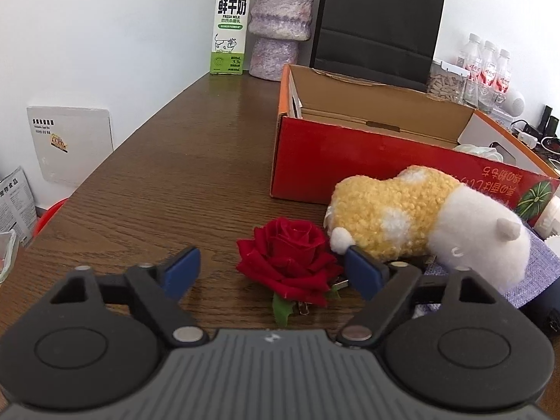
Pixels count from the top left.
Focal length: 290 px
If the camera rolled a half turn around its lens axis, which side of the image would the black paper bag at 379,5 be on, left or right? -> left
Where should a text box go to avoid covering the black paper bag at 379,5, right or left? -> left
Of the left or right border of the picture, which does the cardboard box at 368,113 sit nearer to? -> right
